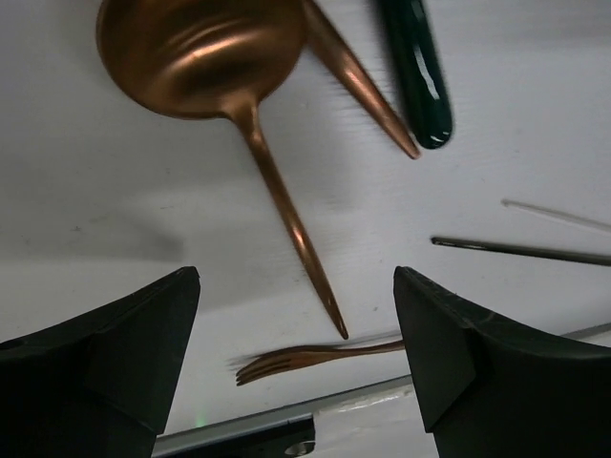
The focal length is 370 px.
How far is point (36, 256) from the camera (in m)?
0.14
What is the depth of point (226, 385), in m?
0.25
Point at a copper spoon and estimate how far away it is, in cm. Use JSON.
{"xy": [196, 52], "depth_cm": 9.0}
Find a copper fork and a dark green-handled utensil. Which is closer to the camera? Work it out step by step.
Copper fork: pixel (305, 358), depth ≈ 23.6 cm
Dark green-handled utensil: pixel (415, 67), depth ≈ 11.5 cm
Compare the depths: 11.5 < 23.6
Answer: dark green-handled utensil
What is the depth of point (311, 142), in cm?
13.1
